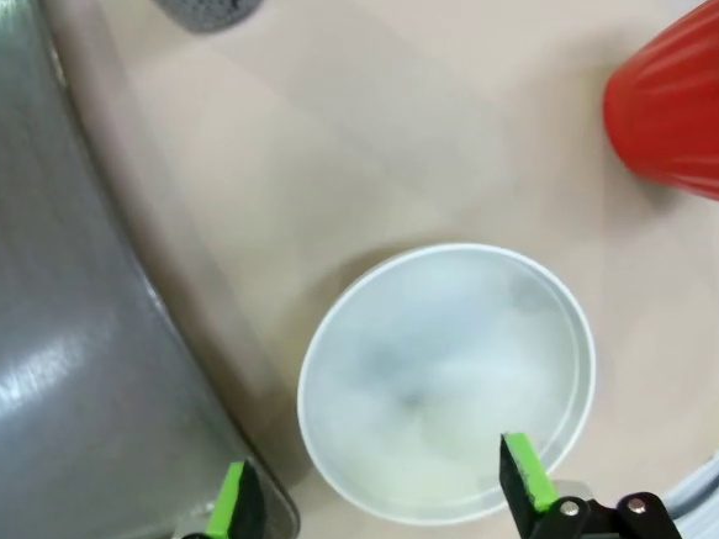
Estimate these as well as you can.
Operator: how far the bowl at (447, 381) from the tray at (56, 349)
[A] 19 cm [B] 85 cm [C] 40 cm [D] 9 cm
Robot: [A]
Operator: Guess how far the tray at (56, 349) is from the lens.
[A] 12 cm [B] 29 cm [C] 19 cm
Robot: [C]
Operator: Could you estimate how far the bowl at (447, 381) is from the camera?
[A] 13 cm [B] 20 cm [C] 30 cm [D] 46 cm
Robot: [B]
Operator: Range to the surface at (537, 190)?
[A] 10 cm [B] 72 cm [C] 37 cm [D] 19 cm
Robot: [D]
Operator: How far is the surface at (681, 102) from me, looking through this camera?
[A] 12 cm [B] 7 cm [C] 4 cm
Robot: [A]
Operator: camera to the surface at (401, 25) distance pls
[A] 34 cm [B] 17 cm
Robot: [B]
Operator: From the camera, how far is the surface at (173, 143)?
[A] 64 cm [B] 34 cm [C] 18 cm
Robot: [C]
